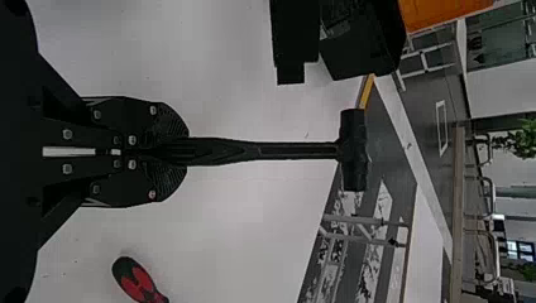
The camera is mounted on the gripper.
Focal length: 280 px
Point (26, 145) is 170 mm above the tabletop.
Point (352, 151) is 217 mm above the tabletop.
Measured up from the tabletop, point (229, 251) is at 0 mm.
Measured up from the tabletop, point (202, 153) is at 151 mm.
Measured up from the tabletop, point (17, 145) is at 170 mm.
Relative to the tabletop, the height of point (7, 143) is 171 mm.
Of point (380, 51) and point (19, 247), point (380, 51) is lower.
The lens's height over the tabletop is 318 mm.
